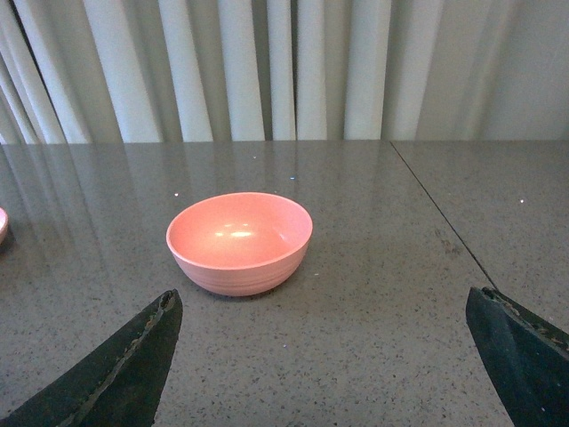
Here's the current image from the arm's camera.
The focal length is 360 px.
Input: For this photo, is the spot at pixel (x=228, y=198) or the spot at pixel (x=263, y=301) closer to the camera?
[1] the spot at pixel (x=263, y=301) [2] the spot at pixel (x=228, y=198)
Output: [1] the spot at pixel (x=263, y=301)
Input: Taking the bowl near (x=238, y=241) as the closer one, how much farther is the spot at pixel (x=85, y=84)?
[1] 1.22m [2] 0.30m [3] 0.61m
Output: [2] 0.30m
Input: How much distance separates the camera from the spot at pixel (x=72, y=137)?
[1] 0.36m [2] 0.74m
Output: [2] 0.74m
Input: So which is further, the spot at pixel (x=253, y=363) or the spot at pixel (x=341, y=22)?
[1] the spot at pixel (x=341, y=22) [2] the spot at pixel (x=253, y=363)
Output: [1] the spot at pixel (x=341, y=22)
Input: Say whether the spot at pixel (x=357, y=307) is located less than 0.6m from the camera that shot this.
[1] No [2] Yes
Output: [2] Yes
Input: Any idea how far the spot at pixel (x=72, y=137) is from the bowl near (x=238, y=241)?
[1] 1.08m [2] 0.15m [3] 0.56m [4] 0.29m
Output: [3] 0.56m
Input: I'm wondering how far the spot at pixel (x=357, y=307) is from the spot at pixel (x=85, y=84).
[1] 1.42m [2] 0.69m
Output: [2] 0.69m
